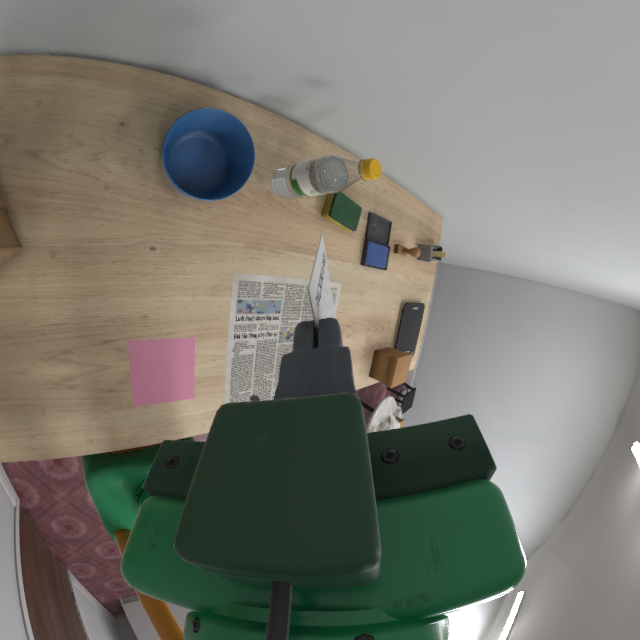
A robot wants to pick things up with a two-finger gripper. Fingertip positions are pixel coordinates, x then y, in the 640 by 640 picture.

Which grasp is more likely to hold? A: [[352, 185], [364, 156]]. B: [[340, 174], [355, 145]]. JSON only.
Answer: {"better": "A", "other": "slips"}

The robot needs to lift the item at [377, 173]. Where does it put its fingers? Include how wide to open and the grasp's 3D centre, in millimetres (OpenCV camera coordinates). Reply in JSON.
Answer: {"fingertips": [[355, 152], [361, 187]], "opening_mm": 54, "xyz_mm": [56, -218, 367]}

